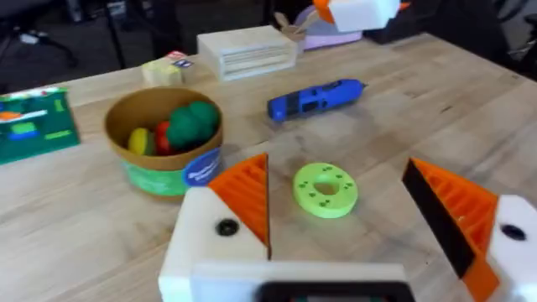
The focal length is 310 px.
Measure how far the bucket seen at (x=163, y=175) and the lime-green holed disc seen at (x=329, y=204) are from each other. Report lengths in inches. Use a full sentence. The lime-green holed disc seen at (x=329, y=204) lies at a distance from the bucket seen at (x=163, y=175) of about 8.3 inches.
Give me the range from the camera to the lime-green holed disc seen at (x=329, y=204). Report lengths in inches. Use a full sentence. Along the camera's viewing axis, the lime-green holed disc seen at (x=329, y=204) is 15.8 inches out.
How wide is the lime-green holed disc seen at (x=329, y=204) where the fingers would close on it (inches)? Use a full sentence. A grasp on the lime-green holed disc seen at (x=329, y=204) requires a jaw opening of about 3.5 inches.
